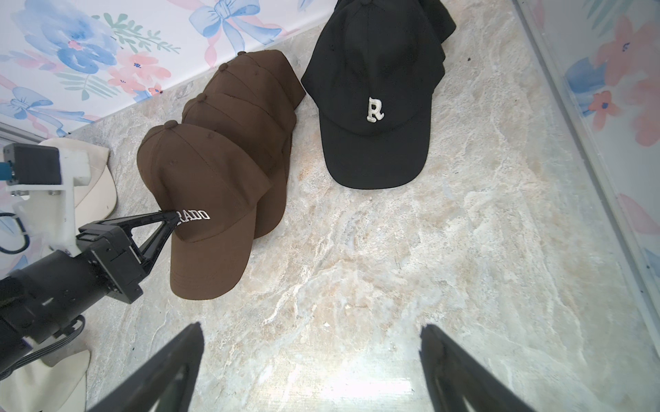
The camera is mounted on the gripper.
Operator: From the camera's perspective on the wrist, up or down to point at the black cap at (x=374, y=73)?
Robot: Go up to aim at the black cap at (x=374, y=73).
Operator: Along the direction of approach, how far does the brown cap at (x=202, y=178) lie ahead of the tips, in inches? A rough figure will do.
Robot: About 8 inches, forward only.
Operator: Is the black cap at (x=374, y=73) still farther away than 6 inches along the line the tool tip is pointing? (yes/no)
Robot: yes
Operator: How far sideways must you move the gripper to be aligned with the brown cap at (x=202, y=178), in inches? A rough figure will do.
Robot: About 6 inches to the left, I think.
